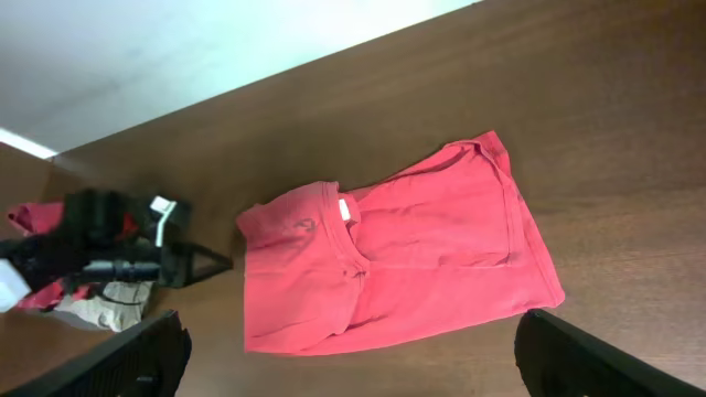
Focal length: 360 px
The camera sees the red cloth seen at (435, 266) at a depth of 0.512 metres.
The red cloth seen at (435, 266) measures 0.236 metres across.
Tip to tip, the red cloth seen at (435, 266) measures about 0.448 metres.
